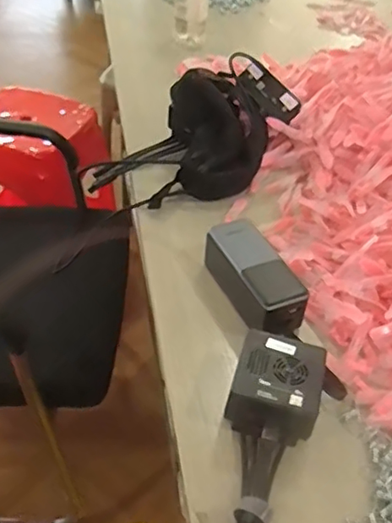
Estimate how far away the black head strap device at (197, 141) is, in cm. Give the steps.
Edge pixels: (88, 190), (301, 105)
Actual size ≈ 30.6 cm
Apparent size = √((301 - 88)² + (190 - 105)²) = 229 px
Focal length ≈ 560 px
Distance = focal length × actual size / apparent size = 560 × 30.6 / 229 = 74.8 cm
